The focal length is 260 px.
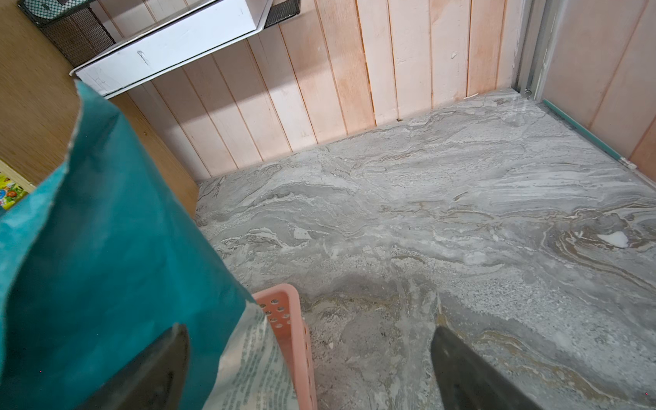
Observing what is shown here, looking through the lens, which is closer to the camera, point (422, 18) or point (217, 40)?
point (217, 40)

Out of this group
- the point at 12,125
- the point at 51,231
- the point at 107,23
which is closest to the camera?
the point at 51,231

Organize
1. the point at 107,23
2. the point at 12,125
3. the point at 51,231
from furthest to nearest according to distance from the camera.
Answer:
1. the point at 107,23
2. the point at 12,125
3. the point at 51,231

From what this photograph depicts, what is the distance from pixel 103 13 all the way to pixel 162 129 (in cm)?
19.6

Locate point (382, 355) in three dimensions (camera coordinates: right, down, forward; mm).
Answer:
(55, 145, 280)

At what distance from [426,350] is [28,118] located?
46.4 centimetres

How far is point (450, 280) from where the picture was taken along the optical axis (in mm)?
311

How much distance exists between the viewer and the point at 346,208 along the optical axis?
16.85 inches

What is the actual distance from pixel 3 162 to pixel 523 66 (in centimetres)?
72.8

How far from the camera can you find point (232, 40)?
11.95 inches

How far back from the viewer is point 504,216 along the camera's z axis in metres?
0.34

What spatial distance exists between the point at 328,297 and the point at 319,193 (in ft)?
0.62

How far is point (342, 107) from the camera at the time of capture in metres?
0.53

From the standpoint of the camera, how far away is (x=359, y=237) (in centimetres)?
38.3

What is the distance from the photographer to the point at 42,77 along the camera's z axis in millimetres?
266

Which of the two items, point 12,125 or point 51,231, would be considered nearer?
point 51,231

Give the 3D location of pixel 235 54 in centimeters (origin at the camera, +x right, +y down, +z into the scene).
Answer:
(-16.8, -25.5, 44.6)

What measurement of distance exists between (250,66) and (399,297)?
0.43m

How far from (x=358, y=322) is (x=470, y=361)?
0.24 m

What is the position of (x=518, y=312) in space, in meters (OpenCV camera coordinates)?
(0.186, 0.098, 0.275)

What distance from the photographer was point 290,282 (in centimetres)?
36.5

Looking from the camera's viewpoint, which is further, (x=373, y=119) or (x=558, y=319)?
(x=373, y=119)

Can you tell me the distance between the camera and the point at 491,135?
0.45 meters
